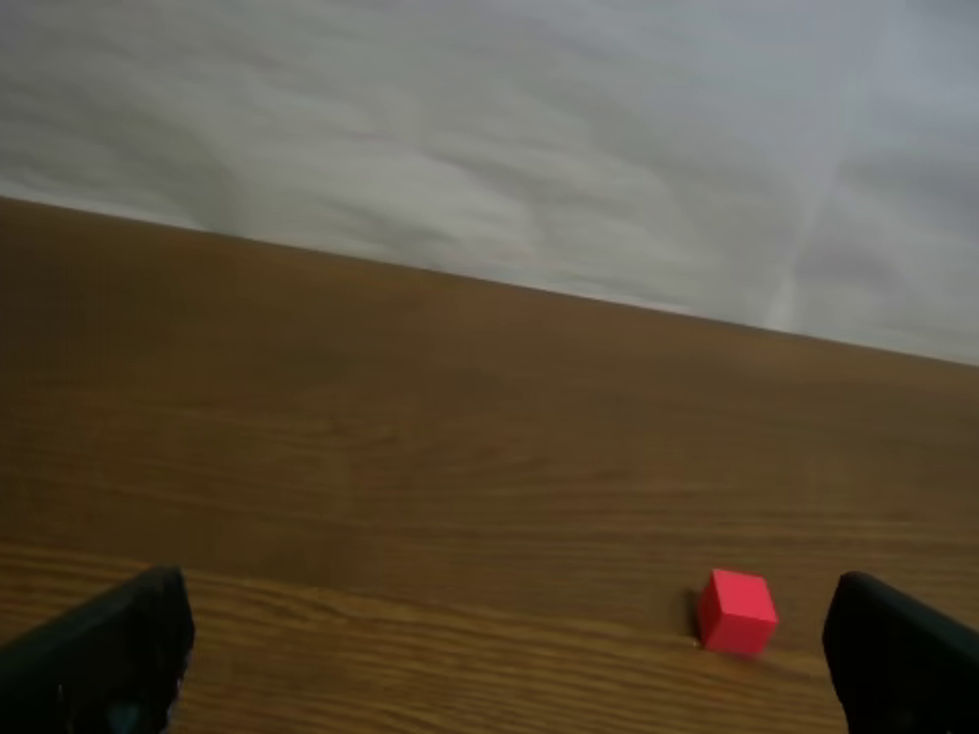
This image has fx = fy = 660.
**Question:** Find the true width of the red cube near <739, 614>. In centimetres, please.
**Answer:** 3.5 centimetres

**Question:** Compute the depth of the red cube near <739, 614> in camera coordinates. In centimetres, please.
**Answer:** 29.9 centimetres

